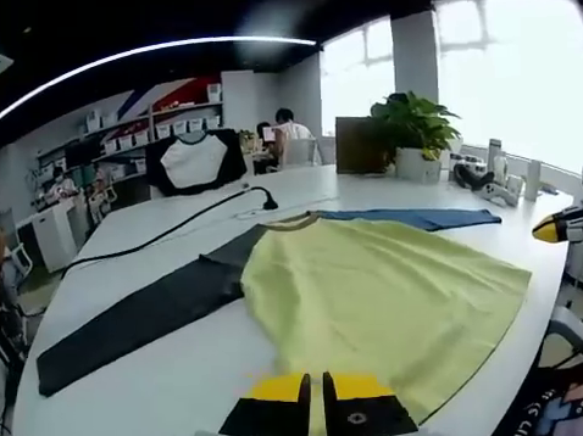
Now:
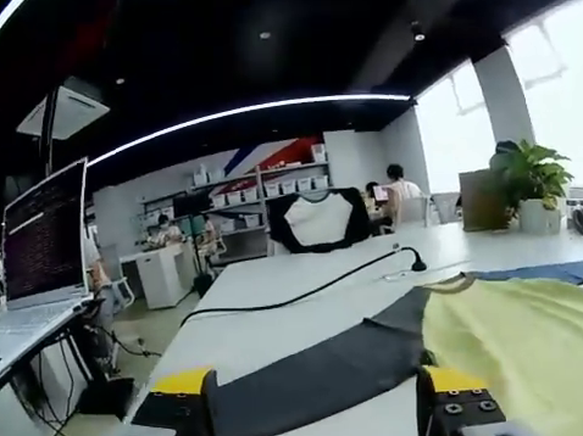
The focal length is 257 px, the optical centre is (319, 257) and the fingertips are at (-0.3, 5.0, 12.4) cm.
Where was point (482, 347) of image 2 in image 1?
[291, 280]
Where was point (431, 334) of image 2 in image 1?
[250, 268]
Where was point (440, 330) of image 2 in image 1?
[260, 264]
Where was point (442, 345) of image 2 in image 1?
[255, 277]
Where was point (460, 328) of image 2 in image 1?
[278, 262]
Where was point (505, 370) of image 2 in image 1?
[307, 304]
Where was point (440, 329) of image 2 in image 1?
[260, 263]
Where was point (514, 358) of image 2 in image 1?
[322, 293]
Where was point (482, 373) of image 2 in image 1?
[283, 303]
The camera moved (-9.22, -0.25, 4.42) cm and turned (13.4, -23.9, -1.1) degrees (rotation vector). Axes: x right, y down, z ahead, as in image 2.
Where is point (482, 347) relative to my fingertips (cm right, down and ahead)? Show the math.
In image 1: (291, 280)
Lens distortion: too large to triangulate
Depth: about 23.0 cm
Right of the camera: about 18.0 cm
Down from the camera: about 10.0 cm
From the fingertips = (right, down, depth) - fingertips = (18.0, 10.0, 23.0) - (-0.3, 5.0, 12.4) = (18.3, 5.0, 10.6) cm
Between the fingers? no
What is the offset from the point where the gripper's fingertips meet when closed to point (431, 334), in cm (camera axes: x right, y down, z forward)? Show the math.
In image 1: (250, 268)
Lens distortion: too large to triangulate
Depth: about 29.2 cm
Right of the camera: about 14.0 cm
Down from the camera: about 9.7 cm
From the fingertips = (right, down, depth) - fingertips = (14.0, 9.7, 29.2) - (-0.3, 5.0, 12.4) = (14.3, 4.7, 16.8) cm
Between the fingers? no
